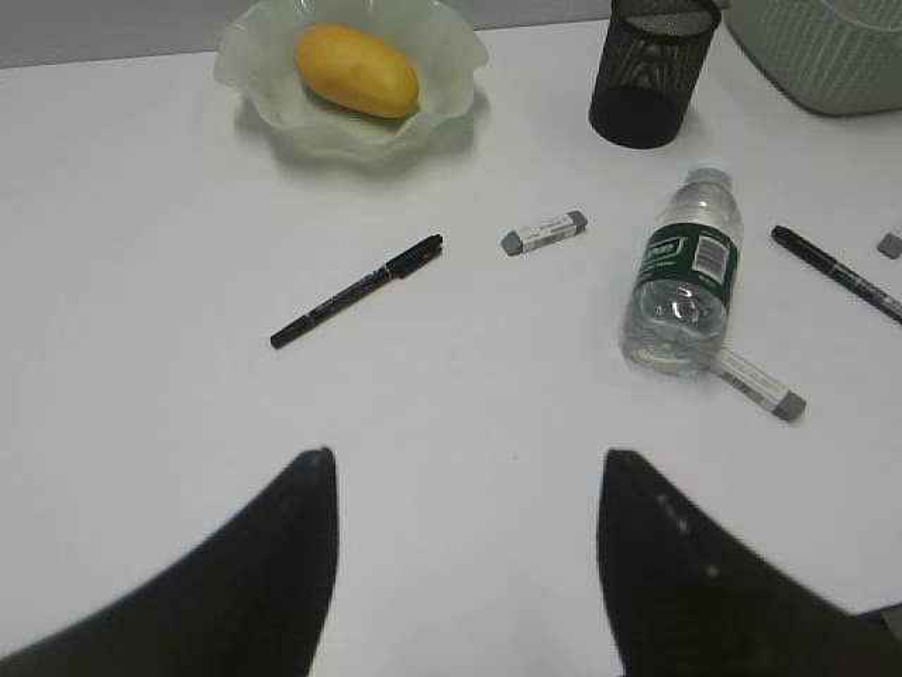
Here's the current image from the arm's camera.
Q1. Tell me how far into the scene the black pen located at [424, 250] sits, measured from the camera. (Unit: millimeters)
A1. approximately 489mm

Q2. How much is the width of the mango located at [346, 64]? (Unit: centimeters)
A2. approximately 6.0cm

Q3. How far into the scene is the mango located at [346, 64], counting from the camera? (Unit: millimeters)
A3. approximately 555mm

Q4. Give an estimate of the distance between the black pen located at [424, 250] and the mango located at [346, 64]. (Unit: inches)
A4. approximately 7.1in

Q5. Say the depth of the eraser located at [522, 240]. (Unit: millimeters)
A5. approximately 496mm

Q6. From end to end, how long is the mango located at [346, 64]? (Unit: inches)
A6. approximately 4.2in

